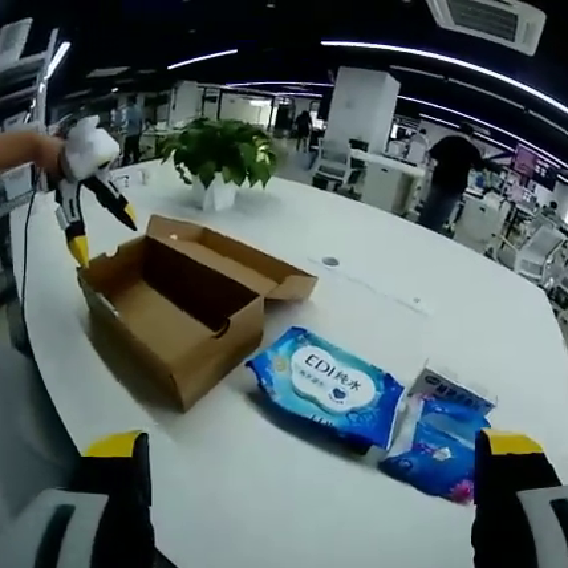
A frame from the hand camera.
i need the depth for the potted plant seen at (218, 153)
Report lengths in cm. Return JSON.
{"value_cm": 65.4}
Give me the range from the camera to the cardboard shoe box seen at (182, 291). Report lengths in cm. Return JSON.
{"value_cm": 43.4}
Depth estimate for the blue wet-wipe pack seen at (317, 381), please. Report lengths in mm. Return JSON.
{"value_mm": 321}
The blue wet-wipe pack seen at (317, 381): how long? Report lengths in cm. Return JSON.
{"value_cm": 17.4}
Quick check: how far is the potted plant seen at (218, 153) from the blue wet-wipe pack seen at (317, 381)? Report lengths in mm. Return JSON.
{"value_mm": 676}
